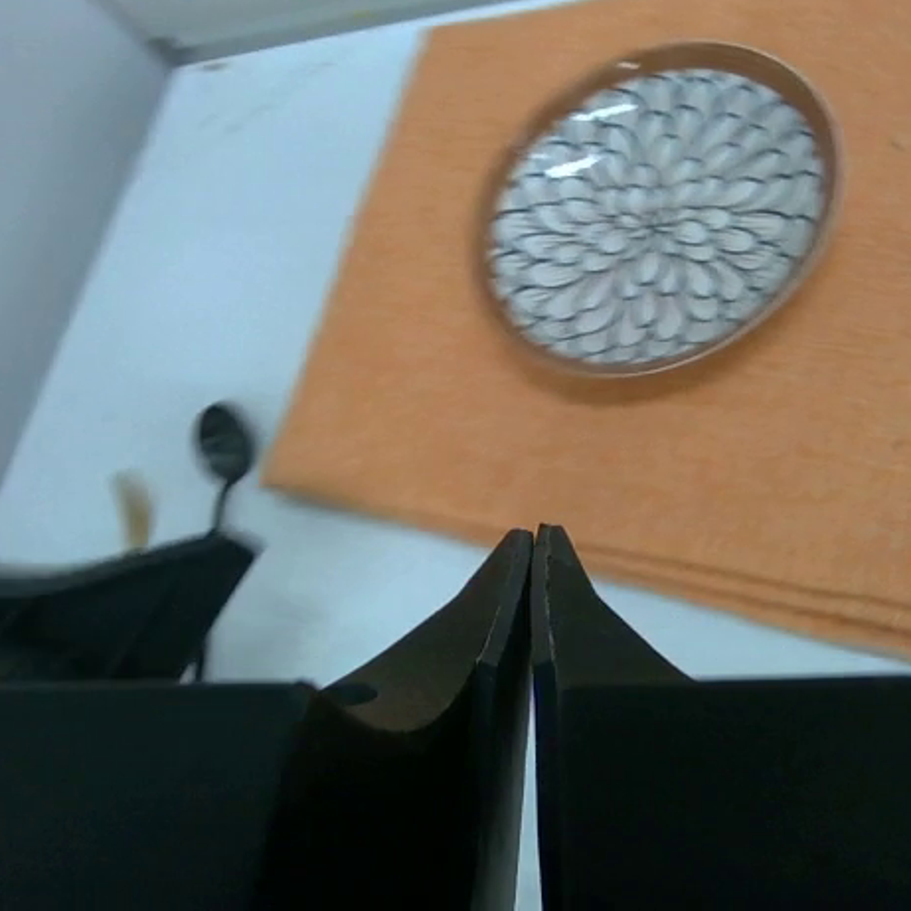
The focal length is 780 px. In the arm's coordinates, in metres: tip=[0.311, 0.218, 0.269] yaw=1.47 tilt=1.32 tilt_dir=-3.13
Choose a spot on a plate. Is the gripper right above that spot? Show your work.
Plate: pixel (662, 204)
Spot straight below the gripper: (759, 681)
Error right in the picture ≈ -0.022 m
Error up in the picture ≈ 0.259 m
Picture right, in the arm's axes = (cos(yaw), sin(yaw)) = (cos(1.47), sin(1.47)) = (0.101, 0.995)
Picture up, in the arm's axes = (-sin(yaw), cos(yaw)) = (-0.995, 0.101)
Move = error right × picture right + error up × picture up = -0.022 × (0.101, 0.995) + 0.259 × (-0.995, 0.101) = (-0.260, 0.004) m
New position = tip + move = (0.311, 0.218) + (-0.260, 0.004) = (0.051, 0.222) m
Distance to move = √((-0.260)² + 0.004²) = 0.260 m
Lined up (within 0.02 m)? 0.260 ≥ 0.02, so no
